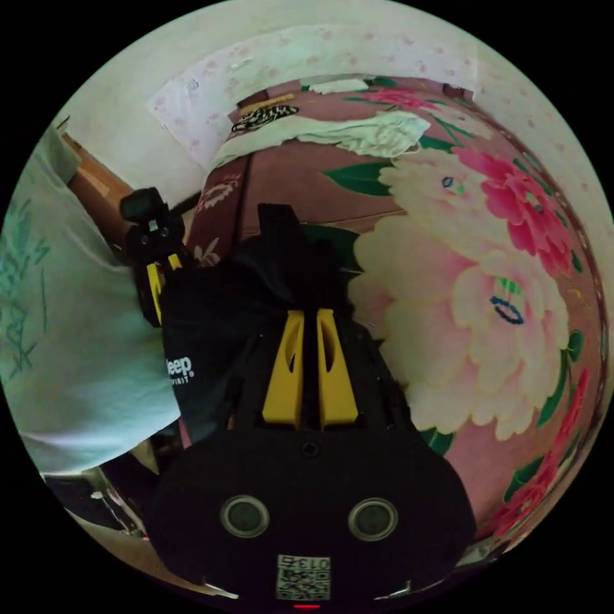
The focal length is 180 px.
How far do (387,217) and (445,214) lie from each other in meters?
0.16

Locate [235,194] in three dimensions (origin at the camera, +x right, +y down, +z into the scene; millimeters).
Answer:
(-237, -383, 475)

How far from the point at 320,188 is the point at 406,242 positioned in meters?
0.26

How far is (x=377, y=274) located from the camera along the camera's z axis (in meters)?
0.33

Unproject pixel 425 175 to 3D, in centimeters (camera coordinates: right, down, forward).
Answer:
(34.2, -39.8, 35.7)

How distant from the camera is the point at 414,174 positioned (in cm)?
36.5

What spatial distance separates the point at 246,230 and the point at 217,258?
0.11m

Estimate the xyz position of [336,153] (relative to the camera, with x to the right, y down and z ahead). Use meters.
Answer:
(0.092, -0.513, 0.437)

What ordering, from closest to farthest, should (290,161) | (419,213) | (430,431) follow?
(430,431) → (419,213) → (290,161)

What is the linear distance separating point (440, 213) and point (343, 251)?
0.28 m

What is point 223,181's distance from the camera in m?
0.52

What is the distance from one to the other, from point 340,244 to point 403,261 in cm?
13.6

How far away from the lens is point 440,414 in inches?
9.49

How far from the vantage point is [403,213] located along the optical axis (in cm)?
34.5

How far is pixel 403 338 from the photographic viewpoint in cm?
28.9

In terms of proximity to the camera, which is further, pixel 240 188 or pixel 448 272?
pixel 240 188

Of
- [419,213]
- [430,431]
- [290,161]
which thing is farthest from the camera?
[290,161]

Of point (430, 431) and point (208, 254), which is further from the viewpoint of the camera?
point (208, 254)

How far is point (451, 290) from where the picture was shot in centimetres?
28.8

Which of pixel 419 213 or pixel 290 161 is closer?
pixel 419 213

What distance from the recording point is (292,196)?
417mm

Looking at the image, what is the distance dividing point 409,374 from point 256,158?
832 mm

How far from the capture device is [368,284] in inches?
12.74
